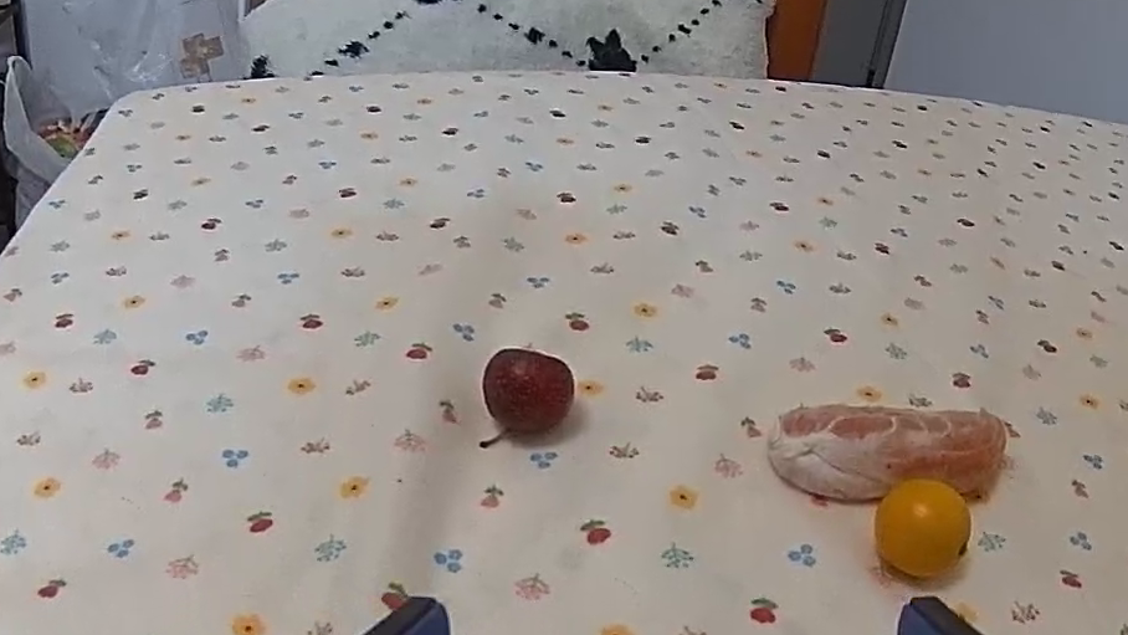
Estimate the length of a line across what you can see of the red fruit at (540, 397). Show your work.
True size ≈ 2.4 cm
Opposite edges: (483, 397), (573, 397)
Size in pixels = 573 - 483 = 90 px
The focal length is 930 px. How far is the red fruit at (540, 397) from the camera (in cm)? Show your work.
Depth = focal length · true size / size in pixels = 930 · 2.4 / 90 = 24.8 cm
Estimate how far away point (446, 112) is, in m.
0.421
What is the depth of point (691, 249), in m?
0.350
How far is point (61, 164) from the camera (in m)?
1.406
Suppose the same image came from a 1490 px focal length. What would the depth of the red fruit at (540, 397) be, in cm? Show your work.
Depth = focal length · true size / size in pixels = 1490 · 2.4 / 90 = 39.7 cm
